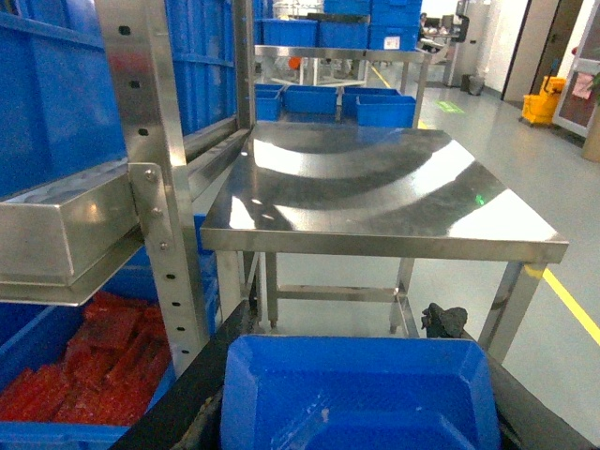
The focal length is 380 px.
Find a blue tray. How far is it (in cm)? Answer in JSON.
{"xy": [301, 393], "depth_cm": 5.9}
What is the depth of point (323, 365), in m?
0.06
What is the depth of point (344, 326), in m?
1.51
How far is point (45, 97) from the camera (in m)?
0.41
